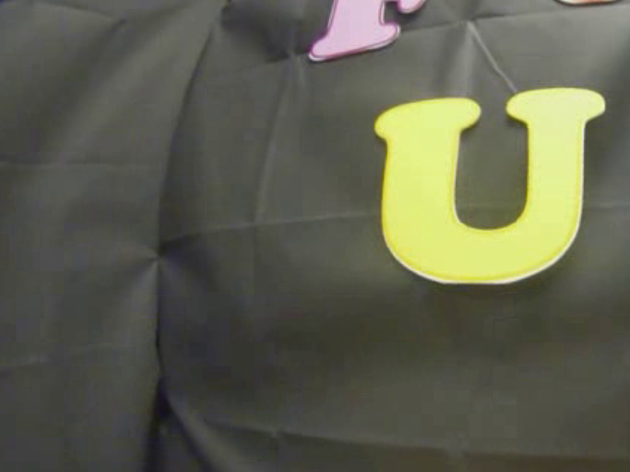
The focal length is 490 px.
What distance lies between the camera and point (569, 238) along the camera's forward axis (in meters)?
0.622

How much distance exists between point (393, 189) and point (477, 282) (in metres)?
0.233

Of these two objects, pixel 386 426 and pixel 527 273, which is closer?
pixel 527 273

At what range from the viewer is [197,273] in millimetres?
1041

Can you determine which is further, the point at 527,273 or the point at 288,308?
the point at 288,308

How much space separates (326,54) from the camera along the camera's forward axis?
3.233 feet

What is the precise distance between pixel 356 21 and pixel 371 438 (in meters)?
0.951

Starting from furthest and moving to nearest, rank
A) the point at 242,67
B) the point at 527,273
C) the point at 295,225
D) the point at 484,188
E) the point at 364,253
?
the point at 242,67 > the point at 295,225 > the point at 364,253 > the point at 484,188 > the point at 527,273

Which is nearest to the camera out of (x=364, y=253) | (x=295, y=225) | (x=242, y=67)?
(x=364, y=253)

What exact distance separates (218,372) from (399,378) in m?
0.424

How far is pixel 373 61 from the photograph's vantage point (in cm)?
91.1

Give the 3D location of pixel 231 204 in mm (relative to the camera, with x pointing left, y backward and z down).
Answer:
(182, -1020, -81)

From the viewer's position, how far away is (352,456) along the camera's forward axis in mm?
765

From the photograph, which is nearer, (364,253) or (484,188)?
(484,188)

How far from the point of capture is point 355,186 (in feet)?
2.793

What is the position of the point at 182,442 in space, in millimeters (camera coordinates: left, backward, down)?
(353, -1012, 493)

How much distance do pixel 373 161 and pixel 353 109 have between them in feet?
0.469

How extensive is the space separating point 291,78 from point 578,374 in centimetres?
88.8

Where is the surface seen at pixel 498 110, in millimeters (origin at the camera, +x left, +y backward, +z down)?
(-276, -739, -247)

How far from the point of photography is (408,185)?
31.00 inches

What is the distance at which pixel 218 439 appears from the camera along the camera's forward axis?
956mm

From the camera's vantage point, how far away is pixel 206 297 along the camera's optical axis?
1.013 meters

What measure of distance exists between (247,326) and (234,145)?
0.446 metres
